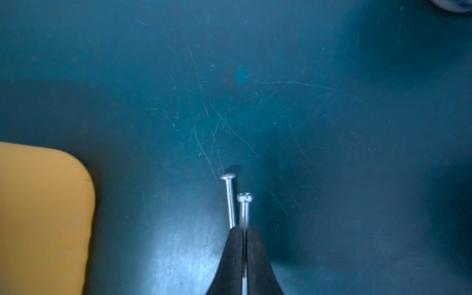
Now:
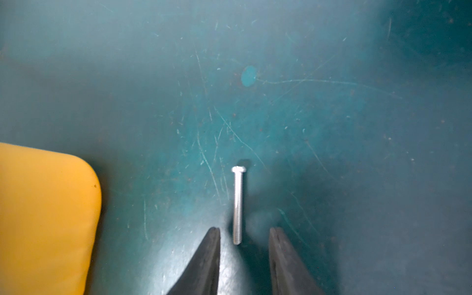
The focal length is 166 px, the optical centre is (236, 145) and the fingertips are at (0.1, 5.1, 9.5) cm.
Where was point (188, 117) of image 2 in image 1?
[184, 111]
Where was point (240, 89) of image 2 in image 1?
[234, 87]
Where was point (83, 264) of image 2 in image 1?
[82, 256]
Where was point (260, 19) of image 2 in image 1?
[251, 21]
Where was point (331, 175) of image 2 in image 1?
[311, 162]
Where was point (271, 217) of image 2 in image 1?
[263, 197]
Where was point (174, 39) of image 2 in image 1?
[164, 31]
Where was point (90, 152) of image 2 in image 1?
[77, 146]
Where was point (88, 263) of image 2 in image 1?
[87, 254]
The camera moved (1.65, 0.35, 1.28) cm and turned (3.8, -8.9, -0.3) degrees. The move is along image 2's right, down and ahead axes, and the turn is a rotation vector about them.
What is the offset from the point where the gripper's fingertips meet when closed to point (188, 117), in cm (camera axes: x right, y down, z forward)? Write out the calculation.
Match in image 1: (184, 111)
Lens distortion: small
Corrected for the turn = (184, 111) rotated by (-3.8, 8.9, 0.3) degrees = (212, 123)
Parallax in x = 212 - 188 = 24 px
Pixels from centre = 212 - 236 = -24 px
Depth = (focal length × move right - pixels from centre × move ahead) / parallax = (166 × 1.65 - (-24) × 1.28) / 24 = (273.9 - (-30.72)) / 24 = 304.62 / 24 = 12.7 cm
Right of the camera = (x - centre x) × depth / focal length = (188 - 236) × 12.7 / 166 = -3.7 cm
Down from the camera = (y - centre y) × depth / focal length = (117 - 145) × 12.7 / 166 = -2.1 cm
From the fingertips = (right, down, depth) - fingertips = (-3.7, -2.1, 12.7) - (0.1, 5.1, 9.5) = (-3.8, -7.2, 3.2) cm
Would the fingertips close on that exact spot? no
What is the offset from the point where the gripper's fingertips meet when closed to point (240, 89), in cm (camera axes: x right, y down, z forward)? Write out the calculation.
Match in image 1: (234, 87)
Lens distortion: small
Corrected for the turn = (234, 87) rotated by (-3.8, 8.9, 0.3) degrees = (260, 99)
Parallax in x = 260 - 240 = 20 px
Pixels from centre = 260 - 236 = 24 px
Depth = (focal length × move right - pixels from centre × move ahead) / parallax = (166 × 1.65 - 24 × 1.28) / 20 = (273.9 - 30.72) / 20 = 243.18 / 20 = 12.2 cm
Right of the camera ≈ 0.3 cm
Down from the camera ≈ -3.9 cm
From the fingertips = (right, down, depth) - fingertips = (0.3, -3.9, 12.2) - (0.1, 5.1, 9.5) = (0.2, -9.0, 2.7) cm
Would the fingertips close on that exact spot? no
